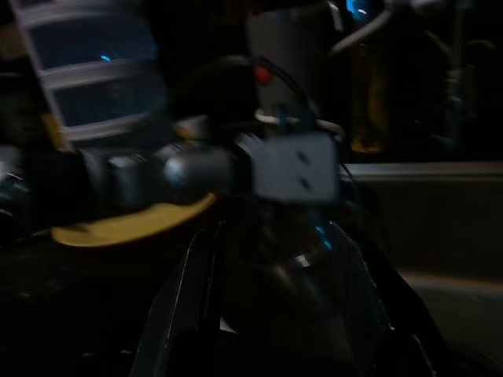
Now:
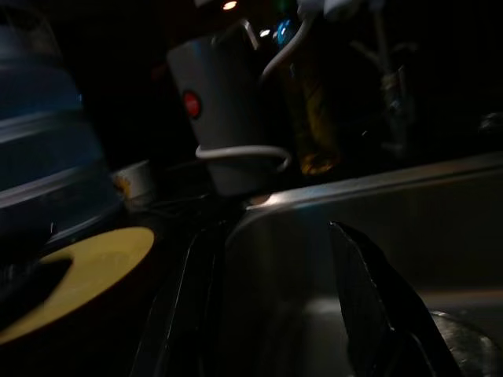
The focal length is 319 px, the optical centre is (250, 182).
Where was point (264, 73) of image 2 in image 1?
[334, 50]
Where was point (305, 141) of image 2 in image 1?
[360, 121]
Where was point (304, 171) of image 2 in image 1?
[353, 148]
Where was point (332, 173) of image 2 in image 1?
[379, 154]
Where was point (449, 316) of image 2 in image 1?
[461, 299]
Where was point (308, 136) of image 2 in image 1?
[364, 117]
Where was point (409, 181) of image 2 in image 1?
[452, 174]
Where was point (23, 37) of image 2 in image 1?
out of view
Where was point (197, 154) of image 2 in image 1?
[257, 117]
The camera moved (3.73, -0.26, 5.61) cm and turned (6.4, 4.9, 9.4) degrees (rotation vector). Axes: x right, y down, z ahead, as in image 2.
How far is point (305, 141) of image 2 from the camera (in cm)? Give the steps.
In image 1: (360, 121)
Lens distortion: small
Corrected for the turn = (360, 121) rotated by (-6.4, -4.9, -9.4) degrees = (321, 144)
Shift in x = 321 - 305 = 16 px
Pixels from centre = 321 - 250 = 71 px
Depth = (focal length * move right - pixels from centre * move ahead) / shift = (319 * 3.73 - 71 * 5.61) / 16 = (1189.87 - 398.31) / 16 = 791.56 / 16 = 49.5 cm
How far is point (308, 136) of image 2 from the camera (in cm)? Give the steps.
In image 1: (364, 117)
Lens distortion: small
Corrected for the turn = (364, 117) rotated by (-6.4, -4.9, -9.4) degrees = (324, 140)
Shift in x = 324 - 308 = 16 px
Pixels from centre = 324 - 250 = 74 px
Depth = (focal length * move right - pixels from centre * move ahead) / shift = (319 * 3.73 - 74 * 5.61) / 16 = (1189.87 - 415.14) / 16 = 774.73 / 16 = 48.4 cm
